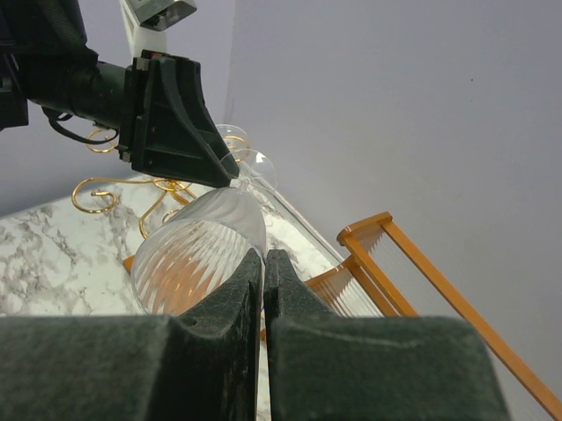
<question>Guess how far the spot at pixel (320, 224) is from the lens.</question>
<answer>roughly 90.4 cm</answer>
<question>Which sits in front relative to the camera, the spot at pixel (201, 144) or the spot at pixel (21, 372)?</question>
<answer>the spot at pixel (21, 372)</answer>
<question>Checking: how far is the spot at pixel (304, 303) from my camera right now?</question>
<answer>roughly 8.6 cm</answer>
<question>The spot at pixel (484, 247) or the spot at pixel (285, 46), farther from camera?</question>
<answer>the spot at pixel (285, 46)</answer>
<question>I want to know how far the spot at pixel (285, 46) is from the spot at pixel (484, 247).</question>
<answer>roughly 57.4 cm</answer>
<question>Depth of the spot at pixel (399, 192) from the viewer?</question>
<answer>roughly 68.8 cm</answer>
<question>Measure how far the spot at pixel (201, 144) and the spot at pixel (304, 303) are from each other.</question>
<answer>roughly 24.9 cm</answer>
